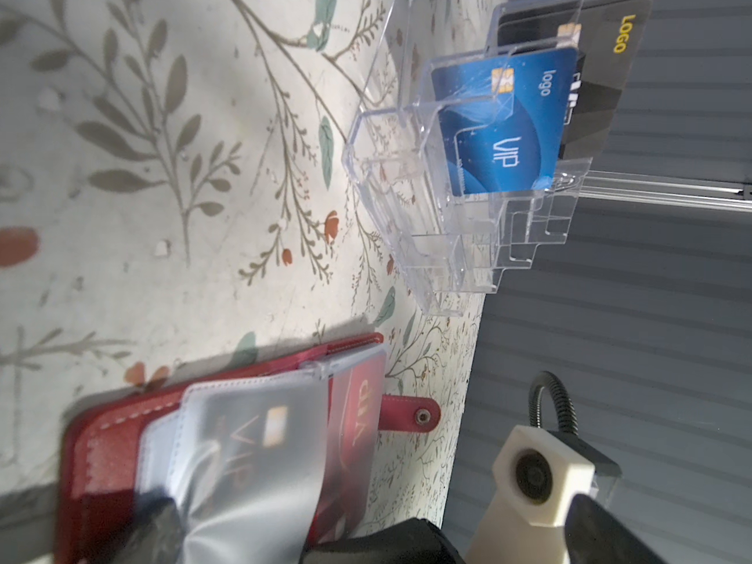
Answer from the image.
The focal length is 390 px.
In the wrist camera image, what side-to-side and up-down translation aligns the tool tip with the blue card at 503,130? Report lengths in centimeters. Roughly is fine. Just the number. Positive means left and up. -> -6, 7
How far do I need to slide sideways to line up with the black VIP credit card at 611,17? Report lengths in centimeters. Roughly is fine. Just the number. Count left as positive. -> -9
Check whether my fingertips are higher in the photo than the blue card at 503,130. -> no
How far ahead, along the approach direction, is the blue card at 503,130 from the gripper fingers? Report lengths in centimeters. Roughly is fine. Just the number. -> 13
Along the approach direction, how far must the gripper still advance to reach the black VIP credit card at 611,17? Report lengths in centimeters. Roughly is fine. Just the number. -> 11
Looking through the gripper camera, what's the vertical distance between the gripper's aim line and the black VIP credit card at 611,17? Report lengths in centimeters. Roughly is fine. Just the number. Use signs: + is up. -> 11
